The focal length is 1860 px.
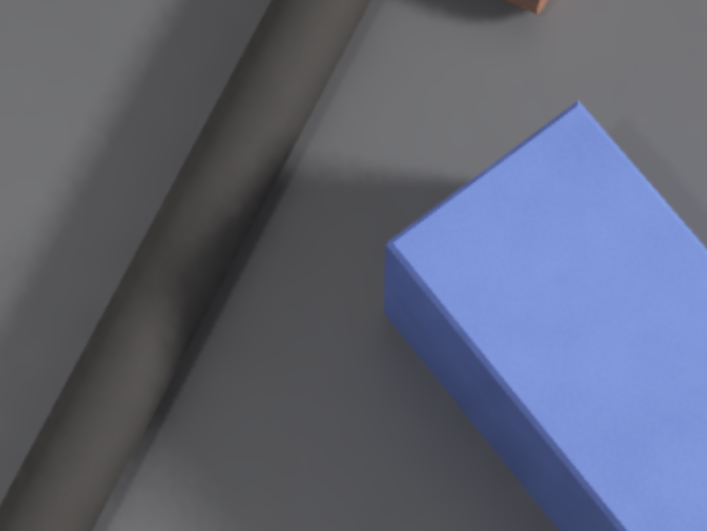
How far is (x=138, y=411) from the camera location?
1.584ft

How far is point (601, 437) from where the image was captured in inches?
17.02

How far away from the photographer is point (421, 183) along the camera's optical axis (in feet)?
1.71

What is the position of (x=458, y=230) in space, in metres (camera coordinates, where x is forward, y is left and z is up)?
(0.447, -0.025, 0.008)

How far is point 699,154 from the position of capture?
1.713 ft

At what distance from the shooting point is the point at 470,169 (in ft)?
1.71

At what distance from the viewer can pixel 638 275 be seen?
44.3 cm

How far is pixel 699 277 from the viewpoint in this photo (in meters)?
0.44

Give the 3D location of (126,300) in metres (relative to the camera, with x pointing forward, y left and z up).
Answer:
(0.487, 0.060, -0.009)

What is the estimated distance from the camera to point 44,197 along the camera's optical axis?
52.1cm

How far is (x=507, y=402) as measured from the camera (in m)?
0.44

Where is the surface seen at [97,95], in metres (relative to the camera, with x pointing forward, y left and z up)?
(0.529, 0.073, 0.049)

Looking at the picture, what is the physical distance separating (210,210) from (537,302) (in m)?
0.10
